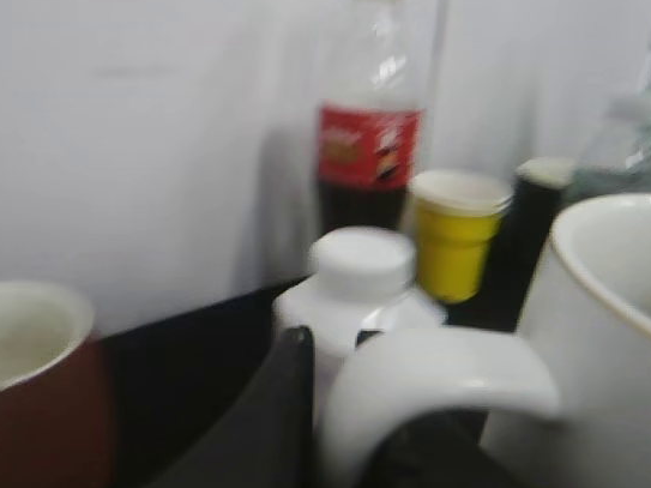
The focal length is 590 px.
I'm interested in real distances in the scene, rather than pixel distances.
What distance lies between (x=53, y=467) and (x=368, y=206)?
20.8 cm

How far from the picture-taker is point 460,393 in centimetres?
7.5

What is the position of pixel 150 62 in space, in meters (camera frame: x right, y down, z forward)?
(-0.098, -0.102, 0.327)

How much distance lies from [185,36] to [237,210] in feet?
0.39

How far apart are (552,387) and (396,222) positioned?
29.5 cm

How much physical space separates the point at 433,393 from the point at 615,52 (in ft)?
2.38

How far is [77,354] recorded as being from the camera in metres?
0.23

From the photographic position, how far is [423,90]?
49.0 cm

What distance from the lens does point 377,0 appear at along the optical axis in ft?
1.08

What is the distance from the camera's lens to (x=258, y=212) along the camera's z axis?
1.347ft

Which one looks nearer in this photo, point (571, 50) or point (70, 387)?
point (70, 387)

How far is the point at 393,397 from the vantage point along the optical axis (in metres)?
0.08

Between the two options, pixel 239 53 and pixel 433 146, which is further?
pixel 433 146

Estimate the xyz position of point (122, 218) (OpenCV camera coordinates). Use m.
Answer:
(-0.120, -0.015, 0.348)

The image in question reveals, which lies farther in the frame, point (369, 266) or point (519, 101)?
point (519, 101)

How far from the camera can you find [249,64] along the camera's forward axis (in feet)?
1.21

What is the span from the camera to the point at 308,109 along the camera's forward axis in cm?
40.9

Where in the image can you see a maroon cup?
(7, 389)
